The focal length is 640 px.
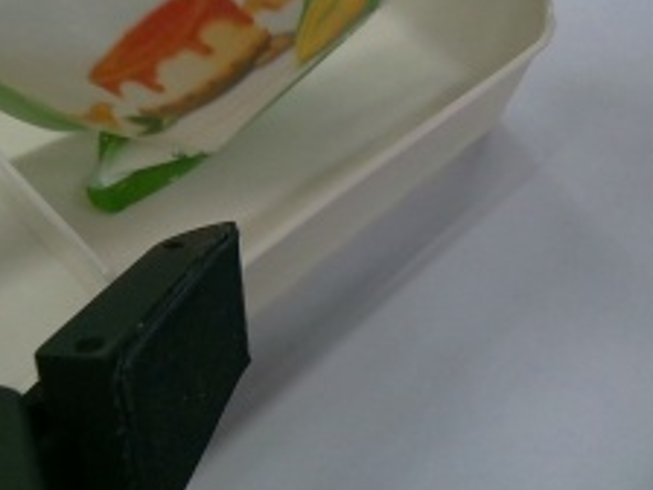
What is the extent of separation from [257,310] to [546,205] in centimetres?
11.2

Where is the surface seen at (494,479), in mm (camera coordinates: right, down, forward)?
(48, 68, 177)

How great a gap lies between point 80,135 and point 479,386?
15.8 cm

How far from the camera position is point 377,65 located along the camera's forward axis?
0.257 m

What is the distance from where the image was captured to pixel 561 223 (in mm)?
224

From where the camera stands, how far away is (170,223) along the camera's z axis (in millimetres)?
216

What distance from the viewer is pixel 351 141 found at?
0.236 metres

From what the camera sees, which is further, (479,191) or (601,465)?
(479,191)

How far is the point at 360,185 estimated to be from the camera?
17.0 cm

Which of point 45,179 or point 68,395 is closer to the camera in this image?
point 68,395

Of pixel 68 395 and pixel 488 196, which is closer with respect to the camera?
pixel 68 395

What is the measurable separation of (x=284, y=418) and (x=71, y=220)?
0.308ft

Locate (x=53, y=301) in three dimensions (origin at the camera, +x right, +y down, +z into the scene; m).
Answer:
(-0.079, 0.017, 0.200)

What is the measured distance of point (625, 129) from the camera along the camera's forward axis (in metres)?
0.250

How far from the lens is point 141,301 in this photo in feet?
0.258

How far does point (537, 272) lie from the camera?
0.697 ft

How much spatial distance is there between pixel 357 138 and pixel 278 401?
0.101 meters
